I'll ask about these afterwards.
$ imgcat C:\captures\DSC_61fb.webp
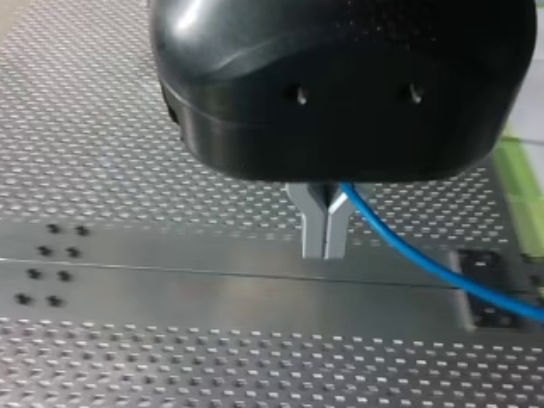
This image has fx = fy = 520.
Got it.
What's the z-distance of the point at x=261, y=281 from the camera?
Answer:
About 53.9 cm
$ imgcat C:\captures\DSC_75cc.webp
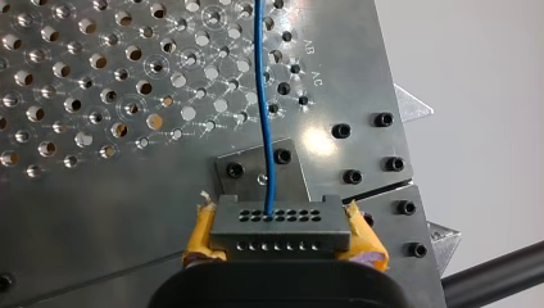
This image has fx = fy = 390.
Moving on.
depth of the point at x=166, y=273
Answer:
About 23.1 cm
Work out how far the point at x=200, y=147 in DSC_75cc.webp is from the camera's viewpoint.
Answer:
About 23.2 cm
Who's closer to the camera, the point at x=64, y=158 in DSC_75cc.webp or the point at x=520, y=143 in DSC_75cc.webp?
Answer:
The point at x=64, y=158 in DSC_75cc.webp
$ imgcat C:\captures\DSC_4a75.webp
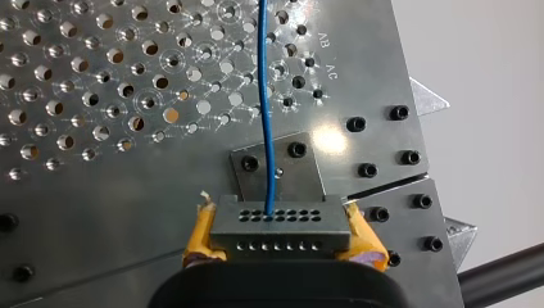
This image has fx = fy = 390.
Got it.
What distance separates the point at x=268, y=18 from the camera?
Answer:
About 23.4 cm
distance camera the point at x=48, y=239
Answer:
About 22.1 cm
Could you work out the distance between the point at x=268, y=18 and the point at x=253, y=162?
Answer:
About 8.8 cm
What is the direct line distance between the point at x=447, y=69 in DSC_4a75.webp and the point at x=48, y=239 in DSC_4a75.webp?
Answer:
About 28.3 cm
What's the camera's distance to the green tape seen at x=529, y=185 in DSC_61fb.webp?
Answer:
About 66.2 cm
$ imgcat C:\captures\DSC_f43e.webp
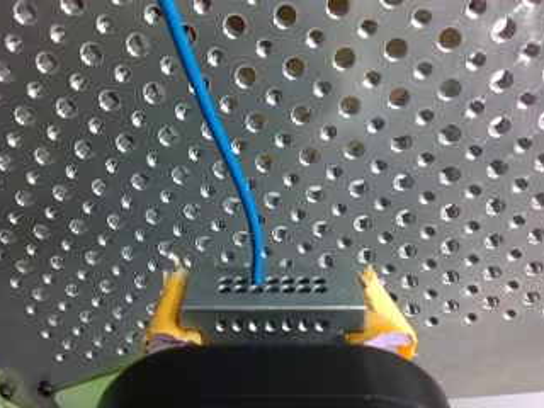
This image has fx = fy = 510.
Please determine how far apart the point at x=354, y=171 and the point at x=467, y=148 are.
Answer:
About 4.9 cm
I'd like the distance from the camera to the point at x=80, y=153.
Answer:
About 23.6 cm
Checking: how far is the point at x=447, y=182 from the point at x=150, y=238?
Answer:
About 14.7 cm
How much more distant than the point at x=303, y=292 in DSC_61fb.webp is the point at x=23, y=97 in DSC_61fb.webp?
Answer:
About 19.5 cm
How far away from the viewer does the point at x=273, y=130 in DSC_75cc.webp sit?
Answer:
About 24.0 cm
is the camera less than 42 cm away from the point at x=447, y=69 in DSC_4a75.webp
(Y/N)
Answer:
Y
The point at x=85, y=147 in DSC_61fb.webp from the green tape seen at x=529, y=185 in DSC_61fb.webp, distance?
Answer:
About 57.0 cm
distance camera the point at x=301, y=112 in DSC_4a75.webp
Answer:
About 24.1 cm
